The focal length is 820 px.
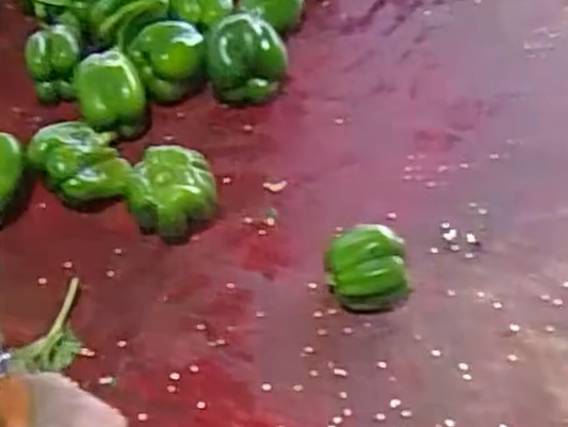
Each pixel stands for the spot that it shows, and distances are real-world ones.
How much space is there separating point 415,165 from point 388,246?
141 mm

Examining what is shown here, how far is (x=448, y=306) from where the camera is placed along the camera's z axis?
655 millimetres

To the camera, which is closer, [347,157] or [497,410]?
[497,410]

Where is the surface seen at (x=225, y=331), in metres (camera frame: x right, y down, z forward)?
(-0.046, 0.093, 0.644)

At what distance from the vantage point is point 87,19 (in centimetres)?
83.8

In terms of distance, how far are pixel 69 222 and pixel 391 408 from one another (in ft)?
1.076

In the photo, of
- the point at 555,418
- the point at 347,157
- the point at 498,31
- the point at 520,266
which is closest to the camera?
the point at 555,418

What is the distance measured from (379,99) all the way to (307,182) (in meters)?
0.128

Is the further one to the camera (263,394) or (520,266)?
(520,266)

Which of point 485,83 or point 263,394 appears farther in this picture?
point 485,83

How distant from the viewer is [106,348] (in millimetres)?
642

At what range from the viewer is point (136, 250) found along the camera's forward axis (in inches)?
27.84

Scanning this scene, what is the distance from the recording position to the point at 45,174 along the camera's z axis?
2.362 ft

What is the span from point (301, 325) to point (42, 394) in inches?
9.20

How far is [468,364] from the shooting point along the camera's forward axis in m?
0.621

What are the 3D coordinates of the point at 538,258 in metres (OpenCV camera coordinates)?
(0.208, 0.037, 0.680)

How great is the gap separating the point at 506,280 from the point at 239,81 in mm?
317

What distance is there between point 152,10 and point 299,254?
11.84 inches

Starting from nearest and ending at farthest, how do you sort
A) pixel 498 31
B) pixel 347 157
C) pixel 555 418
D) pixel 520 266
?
1. pixel 555 418
2. pixel 520 266
3. pixel 347 157
4. pixel 498 31

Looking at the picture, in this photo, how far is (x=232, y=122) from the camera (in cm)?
80.6

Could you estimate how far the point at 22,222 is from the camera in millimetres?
719

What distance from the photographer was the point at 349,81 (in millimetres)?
818

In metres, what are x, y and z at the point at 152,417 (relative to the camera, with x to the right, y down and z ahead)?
(-0.097, 0.151, 0.601)
